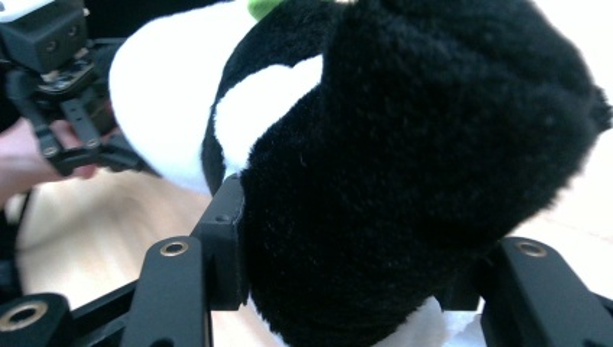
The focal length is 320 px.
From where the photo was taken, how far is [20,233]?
0.373 metres

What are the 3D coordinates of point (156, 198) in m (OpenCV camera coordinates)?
(-0.161, 0.028, 0.339)

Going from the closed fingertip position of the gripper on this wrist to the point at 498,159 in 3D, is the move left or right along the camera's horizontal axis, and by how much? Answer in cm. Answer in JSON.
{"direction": "right", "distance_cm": 2.1}

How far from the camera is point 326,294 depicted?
0.243ft

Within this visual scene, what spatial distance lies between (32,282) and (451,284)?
41.4 cm

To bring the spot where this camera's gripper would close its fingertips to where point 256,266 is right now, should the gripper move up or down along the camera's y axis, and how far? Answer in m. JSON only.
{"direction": "down", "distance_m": 0.018}

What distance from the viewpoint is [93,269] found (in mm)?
309

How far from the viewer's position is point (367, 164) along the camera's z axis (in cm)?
5.8

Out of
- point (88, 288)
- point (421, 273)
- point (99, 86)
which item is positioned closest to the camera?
point (421, 273)

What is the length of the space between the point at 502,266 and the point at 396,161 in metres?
0.036

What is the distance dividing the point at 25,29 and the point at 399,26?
22.3 centimetres

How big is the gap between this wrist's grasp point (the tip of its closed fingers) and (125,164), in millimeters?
176

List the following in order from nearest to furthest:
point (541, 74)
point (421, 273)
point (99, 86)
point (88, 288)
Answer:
point (541, 74) → point (421, 273) → point (99, 86) → point (88, 288)

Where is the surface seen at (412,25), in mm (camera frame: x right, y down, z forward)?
(16, -22, 46)

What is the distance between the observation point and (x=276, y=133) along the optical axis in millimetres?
75

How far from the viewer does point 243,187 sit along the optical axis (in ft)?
0.278

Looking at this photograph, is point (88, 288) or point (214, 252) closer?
point (214, 252)

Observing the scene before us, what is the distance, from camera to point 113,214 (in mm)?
345

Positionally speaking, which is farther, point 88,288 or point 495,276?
point 88,288

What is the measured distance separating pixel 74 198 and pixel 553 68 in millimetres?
469

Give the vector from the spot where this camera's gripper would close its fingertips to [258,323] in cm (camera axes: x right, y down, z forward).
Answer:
(-4.4, 10.4, 11.8)

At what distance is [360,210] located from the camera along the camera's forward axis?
62mm

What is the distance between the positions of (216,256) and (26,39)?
19.4 cm

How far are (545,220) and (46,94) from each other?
336 millimetres

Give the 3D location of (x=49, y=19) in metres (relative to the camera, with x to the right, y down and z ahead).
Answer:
(-0.150, -0.090, 0.183)

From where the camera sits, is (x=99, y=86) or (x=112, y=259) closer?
(x=99, y=86)

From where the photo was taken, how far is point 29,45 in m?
0.176
